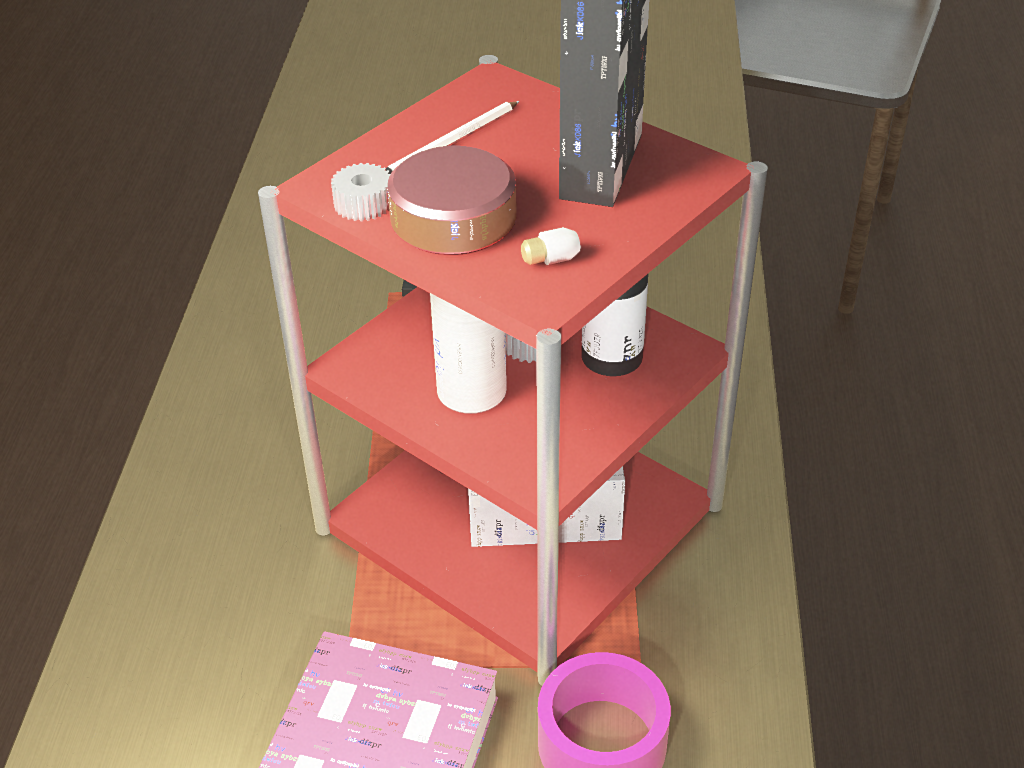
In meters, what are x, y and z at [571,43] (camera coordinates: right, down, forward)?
(0.037, -0.214, 0.843)

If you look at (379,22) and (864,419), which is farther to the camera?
(864,419)

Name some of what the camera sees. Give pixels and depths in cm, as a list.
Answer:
- can [452, 200]: 86.6 cm

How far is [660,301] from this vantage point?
4.615 feet

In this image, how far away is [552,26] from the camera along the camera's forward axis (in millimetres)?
1855

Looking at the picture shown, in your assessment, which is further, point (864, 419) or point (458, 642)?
point (864, 419)

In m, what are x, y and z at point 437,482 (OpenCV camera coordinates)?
(-0.066, 0.088, 1.194)

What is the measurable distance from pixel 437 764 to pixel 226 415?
1.511 ft

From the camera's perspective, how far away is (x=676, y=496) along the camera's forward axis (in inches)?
46.37

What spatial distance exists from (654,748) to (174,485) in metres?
0.513

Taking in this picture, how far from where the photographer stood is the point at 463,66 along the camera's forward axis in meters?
1.777

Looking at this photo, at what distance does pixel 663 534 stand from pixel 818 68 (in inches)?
52.77

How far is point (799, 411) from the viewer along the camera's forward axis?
7.553 ft

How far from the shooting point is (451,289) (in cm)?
85.8

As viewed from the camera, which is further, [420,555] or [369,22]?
[369,22]

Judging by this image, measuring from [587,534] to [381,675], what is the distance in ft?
0.719

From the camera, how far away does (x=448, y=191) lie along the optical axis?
2.865ft

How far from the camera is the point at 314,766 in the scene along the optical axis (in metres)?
0.965
